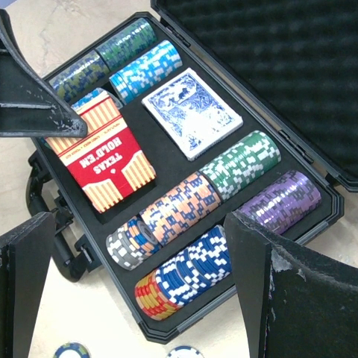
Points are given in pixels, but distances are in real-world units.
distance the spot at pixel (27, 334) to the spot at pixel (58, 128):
0.185m.
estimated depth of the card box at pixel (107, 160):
0.287m.
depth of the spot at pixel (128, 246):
0.285m.
